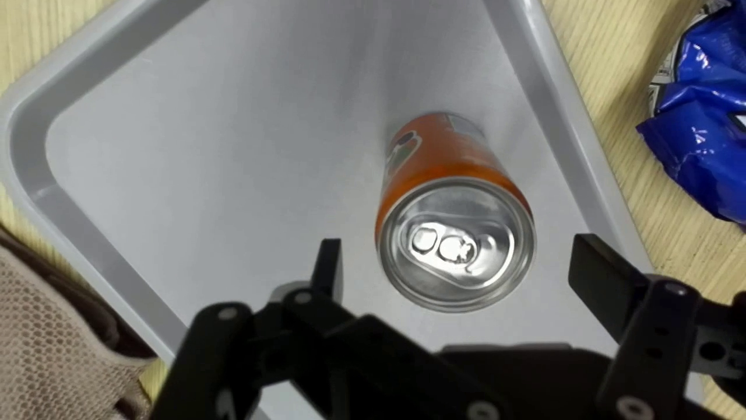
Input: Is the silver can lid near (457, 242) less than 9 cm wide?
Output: Yep
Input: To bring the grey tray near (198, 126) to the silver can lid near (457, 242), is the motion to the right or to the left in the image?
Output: Right
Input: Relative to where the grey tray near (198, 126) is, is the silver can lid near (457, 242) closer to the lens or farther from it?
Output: Closer
